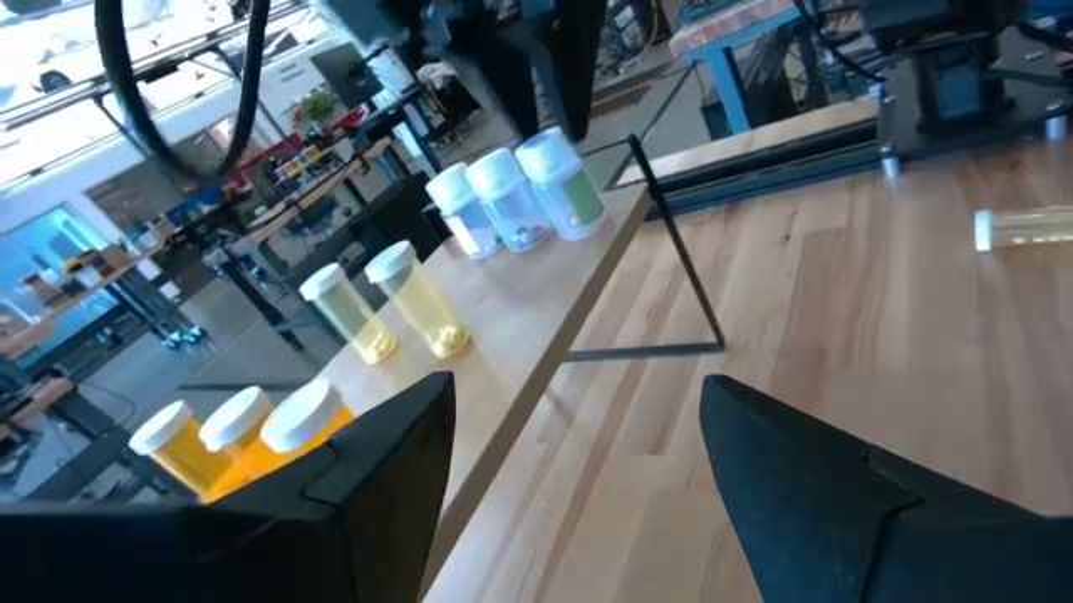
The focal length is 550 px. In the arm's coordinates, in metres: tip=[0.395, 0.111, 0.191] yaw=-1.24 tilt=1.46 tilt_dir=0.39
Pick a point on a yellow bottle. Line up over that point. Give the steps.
Yellow bottle: pixel (396, 273)
Where the gripper would land: below the image
Offset right in the image ≈ -0.094 m
Offset up in the image ≈ 0.163 m
Image right, in the arm's axes = (cos(yaw), sin(yaw)) = (cos(-1.24), sin(-1.24)) = (0.325, -0.946)
Image up, in the arm's axes = (-sin(yaw), cos(yaw)) = (0.946, 0.325)
Move = offset right × image right + offset up × image up = -0.094 × (0.325, -0.946) + 0.163 × (0.946, 0.325) = (0.124, 0.142) m
Target = tip + move = (0.395, 0.111) + (0.124, 0.142) = (0.519, 0.253) m
Distance to move = √(0.124² + 0.142²) = 0.189 m
Already lined up (within 0.02 m)? 0.189 ≥ 0.02, so no
